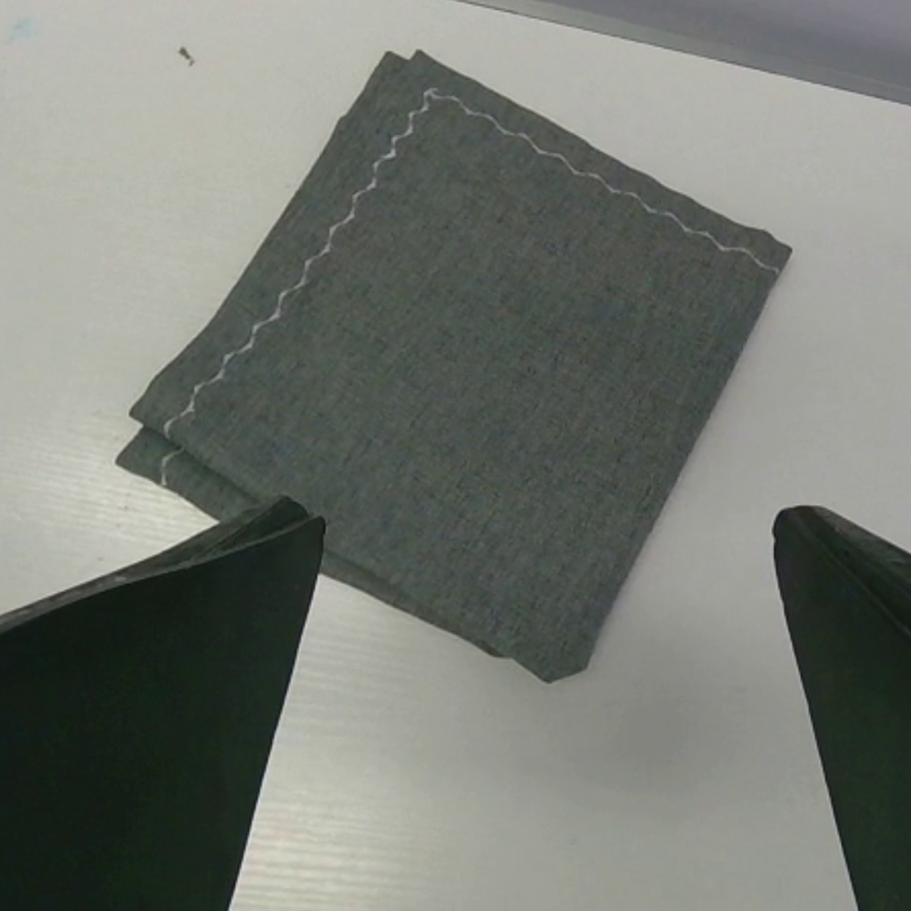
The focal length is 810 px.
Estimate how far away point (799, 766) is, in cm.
40.9
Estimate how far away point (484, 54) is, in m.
0.451
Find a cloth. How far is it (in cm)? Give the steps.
Location: (478, 338)
Opposite edges: (338, 578), (567, 134)
Size in the image = √((567 − 338)² + (578 − 134)²) = 500 px
Actual size ≈ 26.4 cm
Distance from the camera = focal length × actual size ÷ size in the image = 810 × 26.4 ÷ 500 = 42.8 cm
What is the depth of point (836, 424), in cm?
44.7
